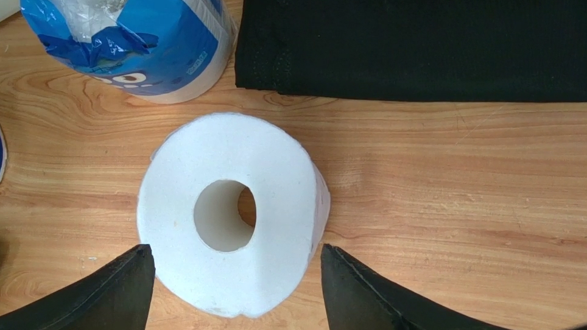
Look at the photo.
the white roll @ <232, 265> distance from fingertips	0.07 metres
